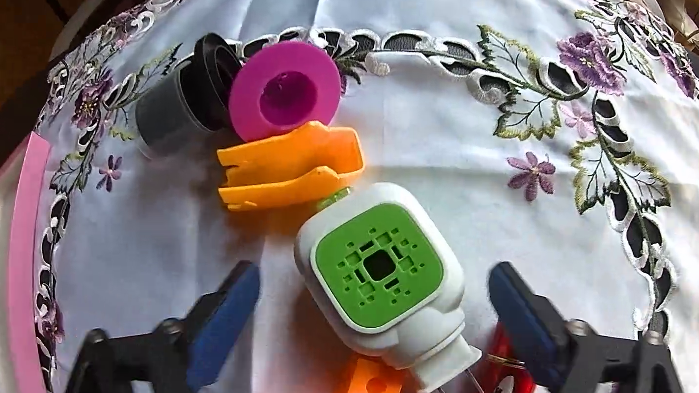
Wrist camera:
In this picture, the orange clip is positioned, with respect to the grey cup, to the right.
compared to the magenta spool, the grey cup is more to the left in this shot.
the on-screen vertical direction for getting the grey cup to the orange clip is down
The vertical direction in the picture that takes the magenta spool to the orange clip is down.
